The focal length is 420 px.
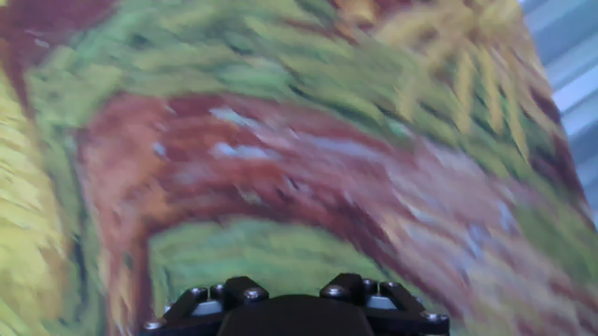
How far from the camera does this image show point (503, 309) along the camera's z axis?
32.1cm

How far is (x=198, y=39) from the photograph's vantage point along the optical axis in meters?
0.248

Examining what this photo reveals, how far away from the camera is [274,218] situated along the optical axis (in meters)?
0.277

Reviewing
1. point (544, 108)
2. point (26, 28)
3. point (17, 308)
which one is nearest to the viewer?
point (26, 28)

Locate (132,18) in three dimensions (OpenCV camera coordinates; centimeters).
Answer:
(-9.5, -8.3, 23.9)

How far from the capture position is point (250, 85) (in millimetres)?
258

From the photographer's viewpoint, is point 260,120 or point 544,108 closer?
point 260,120

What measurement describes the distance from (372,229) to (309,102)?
98 mm

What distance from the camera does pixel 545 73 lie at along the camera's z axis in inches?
11.46

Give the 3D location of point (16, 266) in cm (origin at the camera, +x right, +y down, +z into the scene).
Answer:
(-17.1, 6.1, 25.4)

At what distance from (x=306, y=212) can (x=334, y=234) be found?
2.6 cm

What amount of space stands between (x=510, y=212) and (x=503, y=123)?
0.065 m

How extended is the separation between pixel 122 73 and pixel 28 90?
0.052 meters

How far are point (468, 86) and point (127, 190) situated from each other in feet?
0.752

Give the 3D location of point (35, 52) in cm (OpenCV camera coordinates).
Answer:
(-14.7, -6.2, 23.4)

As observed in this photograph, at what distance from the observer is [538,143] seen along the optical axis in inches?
11.83

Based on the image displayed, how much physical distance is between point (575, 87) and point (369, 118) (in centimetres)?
15.1

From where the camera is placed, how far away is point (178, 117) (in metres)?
0.254

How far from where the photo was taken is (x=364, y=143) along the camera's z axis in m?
0.278

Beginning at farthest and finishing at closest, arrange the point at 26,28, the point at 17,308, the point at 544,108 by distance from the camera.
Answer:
the point at 544,108 > the point at 17,308 > the point at 26,28

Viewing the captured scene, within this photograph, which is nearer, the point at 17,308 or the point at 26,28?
the point at 26,28

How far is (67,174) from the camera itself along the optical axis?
249 mm

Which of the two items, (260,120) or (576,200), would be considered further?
(576,200)
